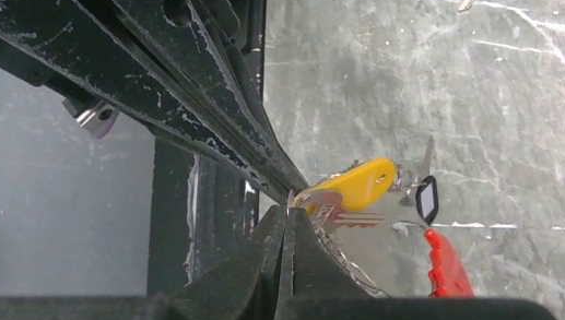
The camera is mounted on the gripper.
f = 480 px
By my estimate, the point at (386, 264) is 37.1 centimeters from the camera.
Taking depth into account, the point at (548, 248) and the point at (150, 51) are 30.0 centimeters apart.
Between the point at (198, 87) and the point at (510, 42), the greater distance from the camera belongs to the point at (510, 42).
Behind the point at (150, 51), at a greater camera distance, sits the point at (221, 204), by 30.1 centimeters.
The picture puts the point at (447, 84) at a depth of 36.6 centimeters.
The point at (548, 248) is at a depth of 32.0 centimeters.
